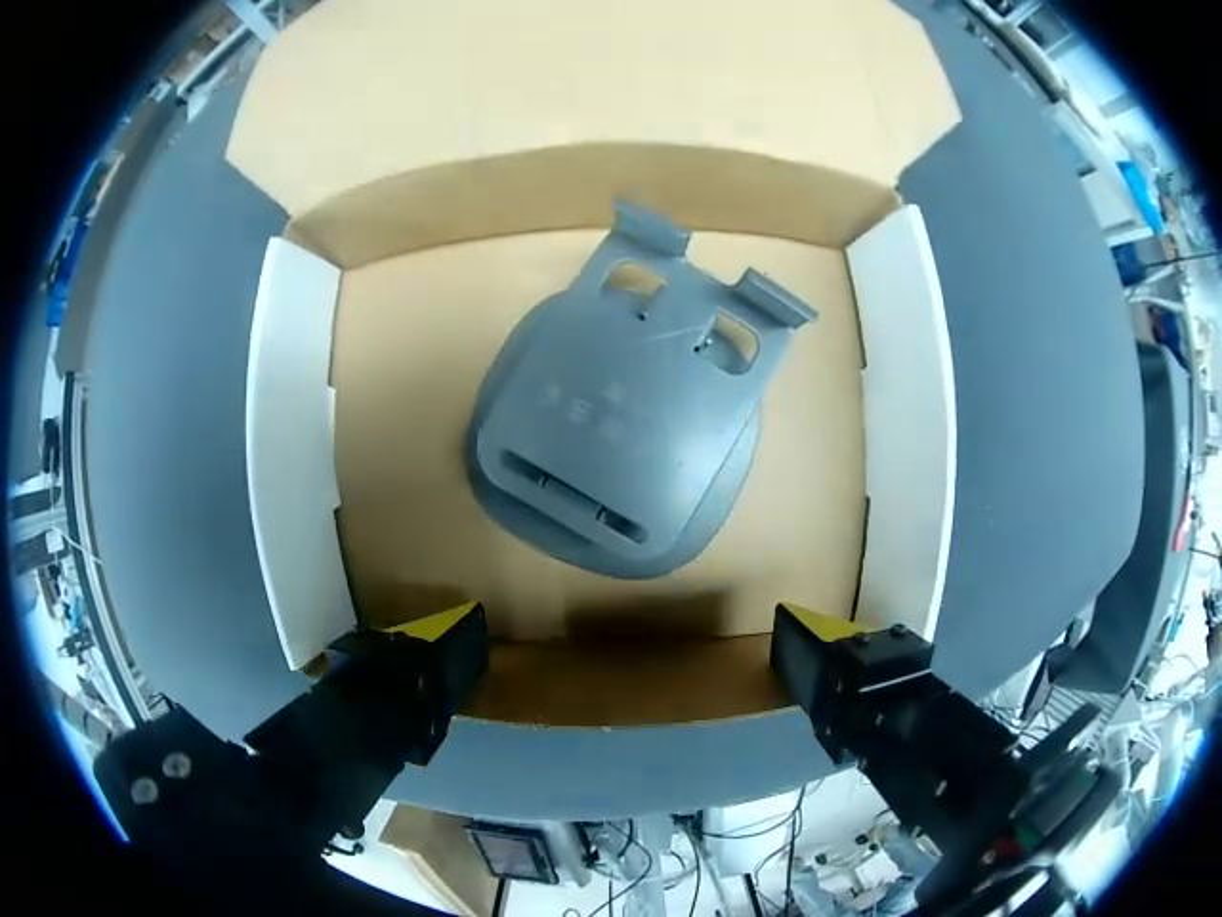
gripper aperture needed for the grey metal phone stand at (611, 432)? 84 millimeters
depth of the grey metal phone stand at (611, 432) 103 millimeters
